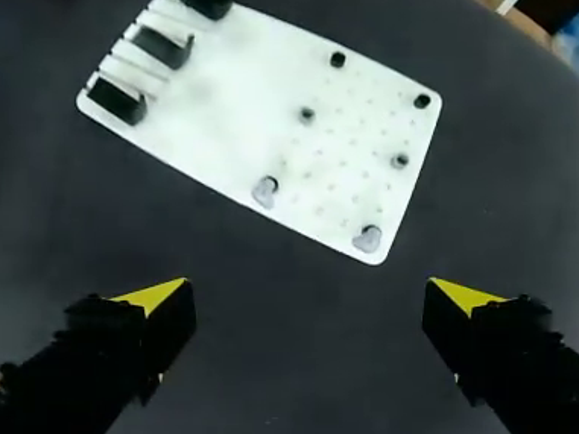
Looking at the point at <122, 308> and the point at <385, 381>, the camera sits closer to the point at <122, 308>.
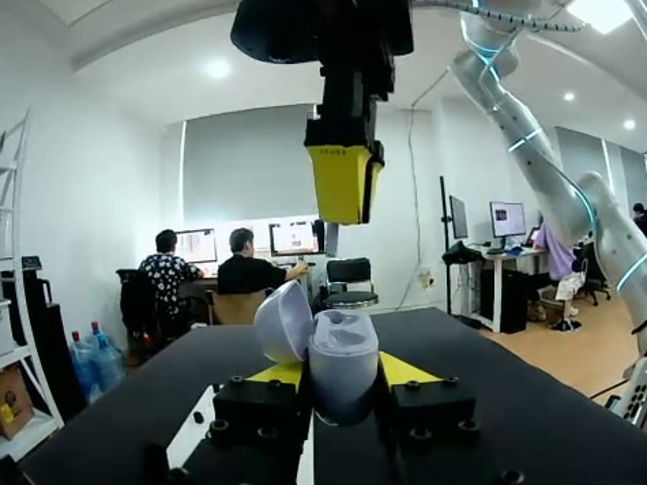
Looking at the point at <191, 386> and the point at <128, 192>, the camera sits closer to the point at <191, 386>.
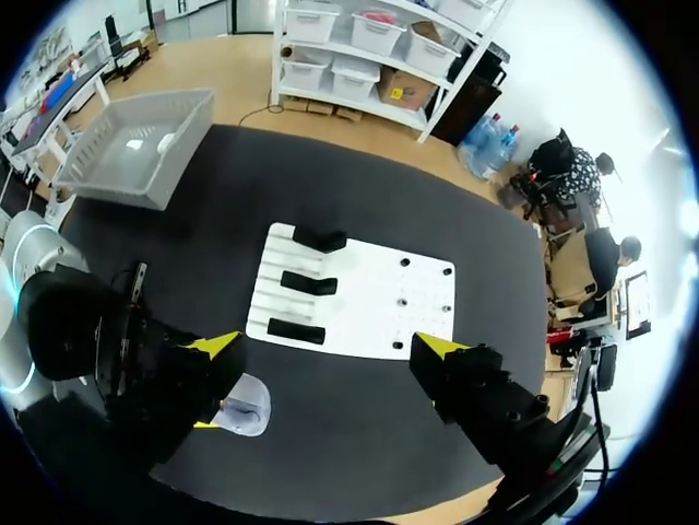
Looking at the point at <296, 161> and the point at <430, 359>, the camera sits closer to the point at <430, 359>.
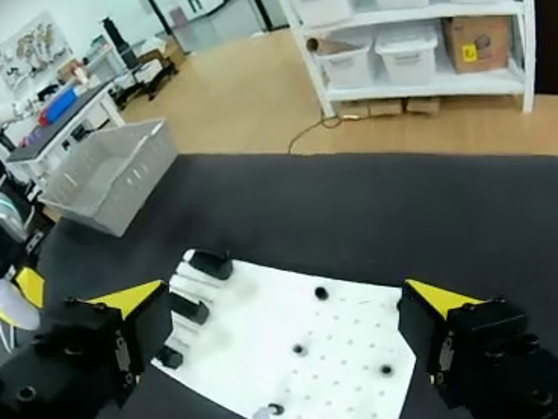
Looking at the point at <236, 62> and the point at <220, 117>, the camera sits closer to the point at <220, 117>.
